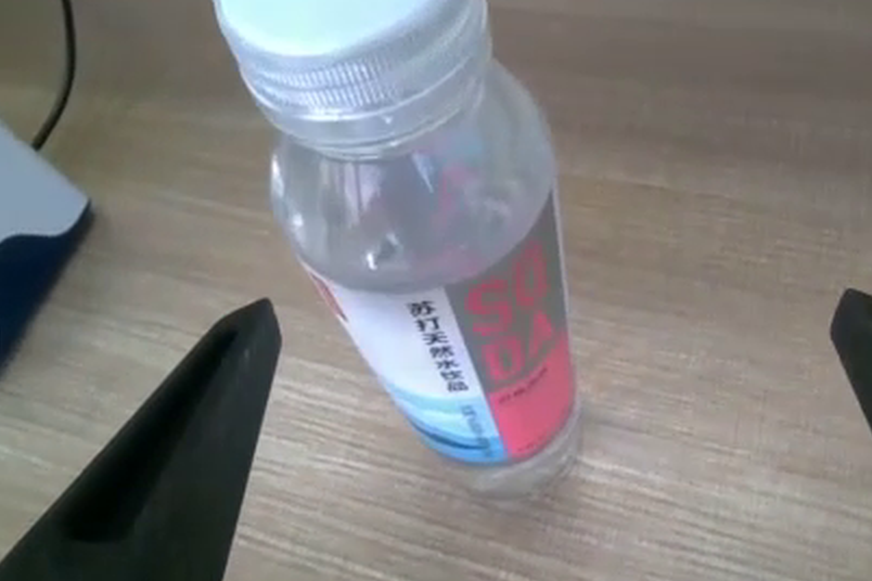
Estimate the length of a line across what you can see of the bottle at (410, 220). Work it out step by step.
Physical size ≈ 5.1 cm
Edges: (297, 253), (556, 178)
Apparent size = √((556 − 297)² + (253 − 178)²) = 270 px
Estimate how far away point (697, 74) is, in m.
0.371
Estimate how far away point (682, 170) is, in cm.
33.9
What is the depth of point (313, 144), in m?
0.111
